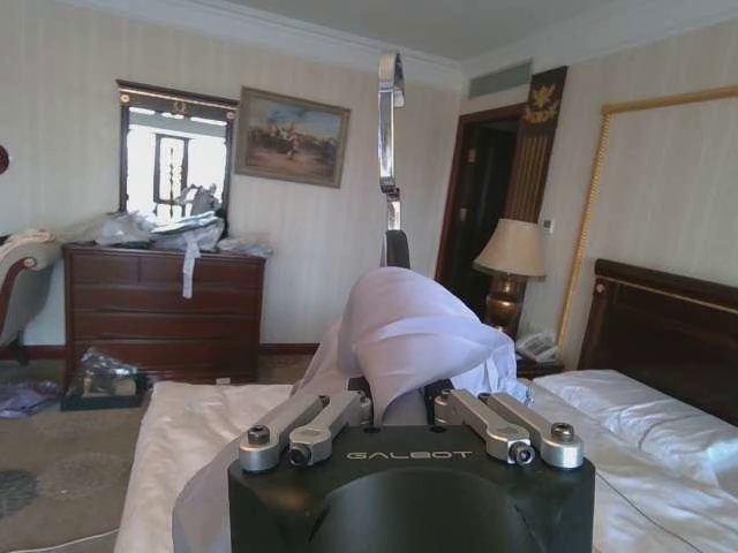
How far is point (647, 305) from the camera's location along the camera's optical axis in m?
2.15

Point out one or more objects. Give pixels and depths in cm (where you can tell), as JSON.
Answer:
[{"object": "dark dresser", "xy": [163, 312], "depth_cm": 291.5}, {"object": "hook", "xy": [386, 119]}, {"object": "fabric-covered hanger shoulder", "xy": [404, 328]}]

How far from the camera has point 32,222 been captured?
116.66 inches

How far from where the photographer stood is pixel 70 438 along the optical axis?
89.85 inches

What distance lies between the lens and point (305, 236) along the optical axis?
3.65m

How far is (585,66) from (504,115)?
0.72m

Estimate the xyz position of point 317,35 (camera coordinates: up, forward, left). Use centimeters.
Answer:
(183.1, 334.0, 39.1)

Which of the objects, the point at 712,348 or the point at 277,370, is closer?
the point at 712,348

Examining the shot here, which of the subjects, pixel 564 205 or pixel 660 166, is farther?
pixel 564 205

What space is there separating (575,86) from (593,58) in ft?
0.56

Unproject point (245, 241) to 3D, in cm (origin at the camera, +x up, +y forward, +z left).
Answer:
(27.8, 306.5, 84.6)

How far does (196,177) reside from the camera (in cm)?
321.7

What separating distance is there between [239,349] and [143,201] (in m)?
1.22

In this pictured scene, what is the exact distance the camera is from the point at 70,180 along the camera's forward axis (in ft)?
9.81

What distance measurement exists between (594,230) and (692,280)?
645 mm

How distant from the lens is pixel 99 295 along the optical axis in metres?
2.76

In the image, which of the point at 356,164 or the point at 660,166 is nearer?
the point at 660,166

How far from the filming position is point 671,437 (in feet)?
5.40
